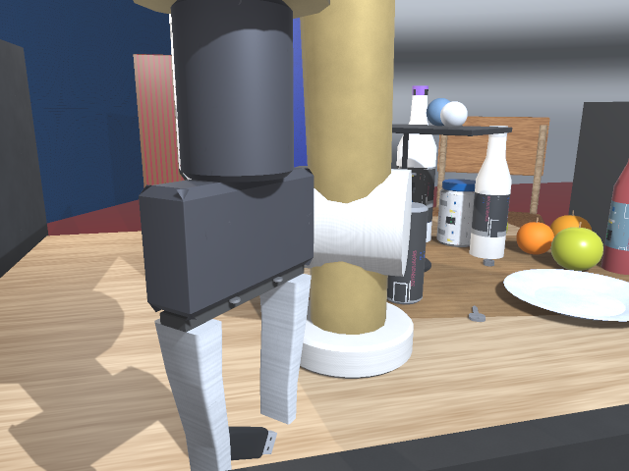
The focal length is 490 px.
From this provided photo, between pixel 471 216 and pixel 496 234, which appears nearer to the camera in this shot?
pixel 496 234

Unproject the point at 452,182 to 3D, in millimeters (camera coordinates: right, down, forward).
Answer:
(265, -103, 942)

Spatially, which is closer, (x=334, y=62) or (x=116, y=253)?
(x=334, y=62)

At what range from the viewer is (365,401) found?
448mm

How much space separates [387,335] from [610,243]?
1.700 feet

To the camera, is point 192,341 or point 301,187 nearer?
point 192,341

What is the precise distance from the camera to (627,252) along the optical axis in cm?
78.8

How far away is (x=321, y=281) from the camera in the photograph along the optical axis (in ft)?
1.64

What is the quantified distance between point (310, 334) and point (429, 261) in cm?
39.0

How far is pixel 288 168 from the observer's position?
0.22 m

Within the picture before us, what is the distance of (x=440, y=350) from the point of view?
1.782ft

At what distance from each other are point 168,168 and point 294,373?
2.46 metres

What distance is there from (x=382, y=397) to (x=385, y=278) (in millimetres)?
120

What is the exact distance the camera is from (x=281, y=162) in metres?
0.21

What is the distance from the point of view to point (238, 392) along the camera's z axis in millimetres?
462

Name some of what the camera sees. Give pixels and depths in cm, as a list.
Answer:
- bottle [491,201]: 85.1 cm
- USB stick [251,442]: 26.1 cm

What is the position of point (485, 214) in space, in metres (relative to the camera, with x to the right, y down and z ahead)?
(0.299, -0.037, 0.861)

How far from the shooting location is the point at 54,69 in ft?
12.36
